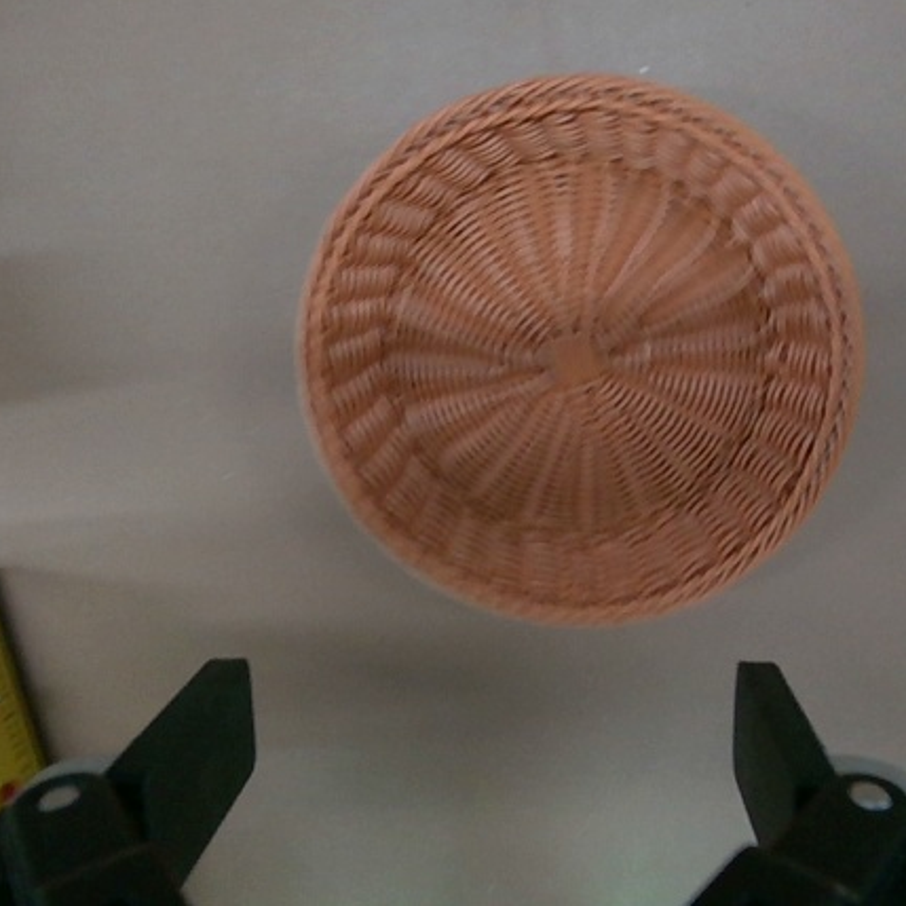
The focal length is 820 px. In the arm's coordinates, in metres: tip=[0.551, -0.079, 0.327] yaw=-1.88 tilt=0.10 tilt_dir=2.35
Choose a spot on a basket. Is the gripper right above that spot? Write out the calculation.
Basket: pixel (581, 309)
Spot straight below the gripper: (562, 362)
Offset right in the image ~ 0.011 m
Offset up in the image ~ 0.030 m
Image right, in the arm's axes = (cos(yaw), sin(yaw)) = (cos(-1.88), sin(-1.88)) = (-0.304, -0.953)
Image up, in the arm's axes = (-sin(yaw), cos(yaw)) = (0.953, -0.304)
Move = offset right * image right + offset up * image up = 0.011 * (-0.304, -0.953) + 0.030 * (0.953, -0.304) = (0.025, -0.020) m
New position = tip + move = (0.551, -0.079) + (0.025, -0.020) = (0.576, -0.099) m
Length of the move = sqrt(0.025**2 + (-0.020)**2) = 0.032 m
Lined up (within 0.02 m)? 0.032 >= 0.02, so no
